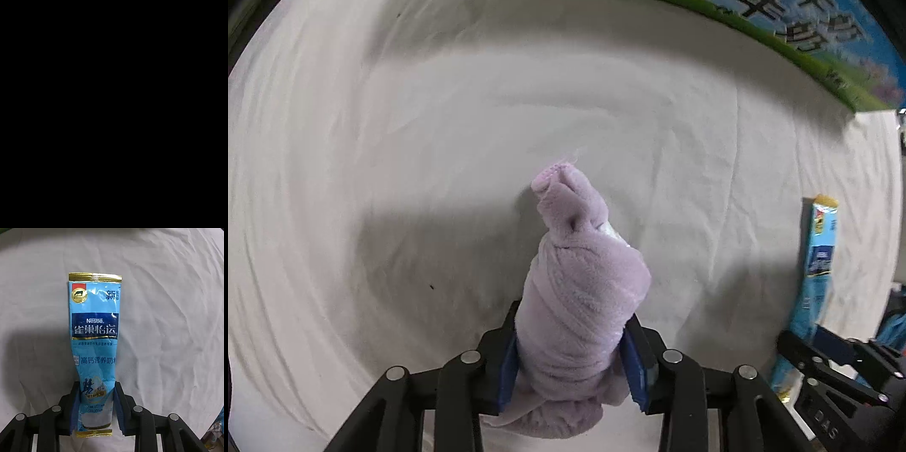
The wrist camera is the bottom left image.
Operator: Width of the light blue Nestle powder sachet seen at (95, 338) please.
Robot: 1.2 inches or so.
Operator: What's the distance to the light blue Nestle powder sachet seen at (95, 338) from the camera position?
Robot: That's 3.4 inches.
